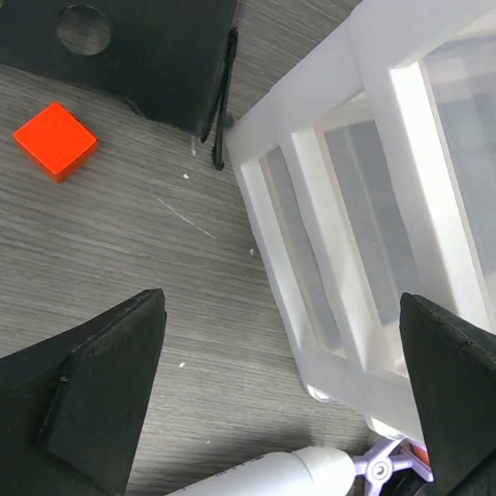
Tell me the distance from the viewpoint to the white bottle @ (312,470).
232 mm

How far do the arm's fingertips sit from the small red cube @ (53,138)?
129 mm

Should the jaws be shifted right to match up with the white bottle @ (312,470)?
yes

